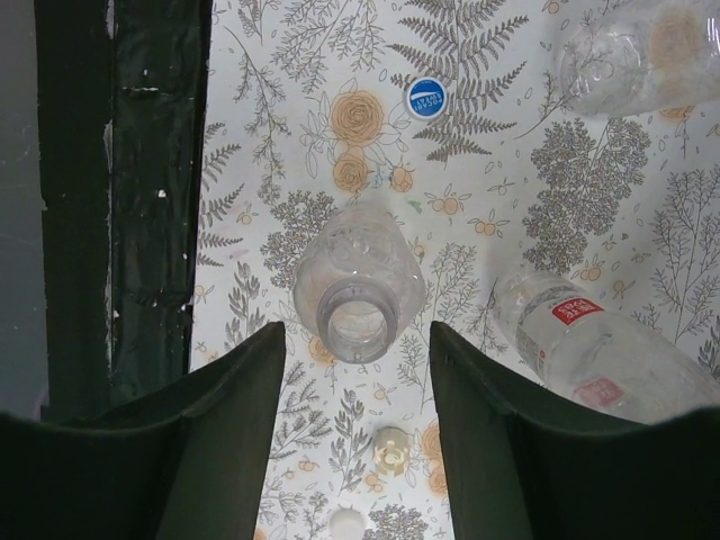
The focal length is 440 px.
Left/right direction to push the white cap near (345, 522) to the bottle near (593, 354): right.
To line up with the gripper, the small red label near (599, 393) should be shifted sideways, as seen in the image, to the left.
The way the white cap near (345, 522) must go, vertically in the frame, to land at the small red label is up.
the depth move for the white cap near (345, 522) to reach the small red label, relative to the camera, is closer
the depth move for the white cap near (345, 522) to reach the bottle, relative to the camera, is closer
